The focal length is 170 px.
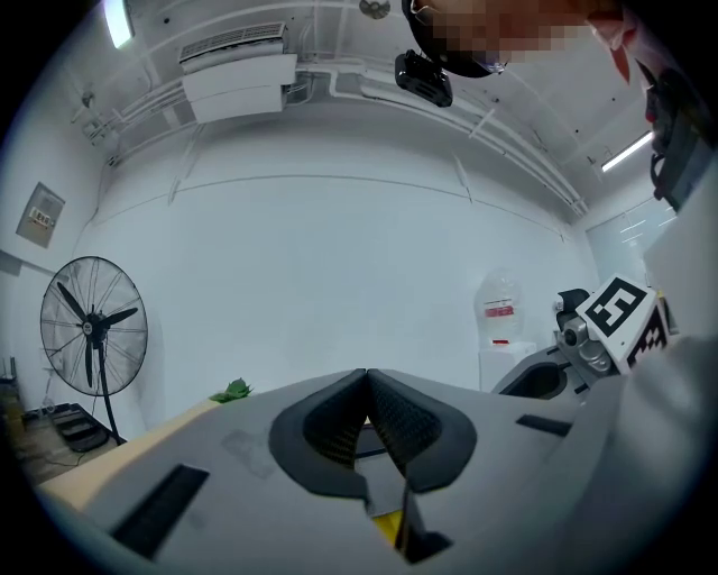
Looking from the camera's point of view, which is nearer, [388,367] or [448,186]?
[388,367]

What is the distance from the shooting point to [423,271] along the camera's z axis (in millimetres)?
1029

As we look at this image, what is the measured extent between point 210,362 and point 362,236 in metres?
1.117

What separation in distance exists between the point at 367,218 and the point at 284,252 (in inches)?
21.60

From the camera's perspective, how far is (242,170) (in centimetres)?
95.4

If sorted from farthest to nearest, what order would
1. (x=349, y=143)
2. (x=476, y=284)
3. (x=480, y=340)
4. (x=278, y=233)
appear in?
(x=349, y=143) > (x=476, y=284) > (x=480, y=340) > (x=278, y=233)

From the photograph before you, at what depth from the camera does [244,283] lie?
2.632ft

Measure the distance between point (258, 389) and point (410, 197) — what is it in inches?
61.18

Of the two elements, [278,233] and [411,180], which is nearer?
[278,233]

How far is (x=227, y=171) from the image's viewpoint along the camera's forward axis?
929 mm

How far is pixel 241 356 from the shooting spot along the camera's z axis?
72.2cm

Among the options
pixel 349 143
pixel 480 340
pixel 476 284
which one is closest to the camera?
pixel 480 340

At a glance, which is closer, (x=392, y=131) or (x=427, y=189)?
(x=427, y=189)

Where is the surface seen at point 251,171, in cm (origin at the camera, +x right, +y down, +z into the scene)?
(-79.3, -83.6, 96.4)

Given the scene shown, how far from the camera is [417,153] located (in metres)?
1.342

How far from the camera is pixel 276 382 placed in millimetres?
732

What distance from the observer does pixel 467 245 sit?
116.7 centimetres

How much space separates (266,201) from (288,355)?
3.060 ft

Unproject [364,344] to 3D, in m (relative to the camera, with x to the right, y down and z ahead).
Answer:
(0.015, 0.304, 0.860)

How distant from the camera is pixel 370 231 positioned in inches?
40.10

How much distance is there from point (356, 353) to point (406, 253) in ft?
2.181

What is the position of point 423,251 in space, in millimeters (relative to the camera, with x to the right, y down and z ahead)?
(410, -233, 1065)

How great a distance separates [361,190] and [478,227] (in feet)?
3.396
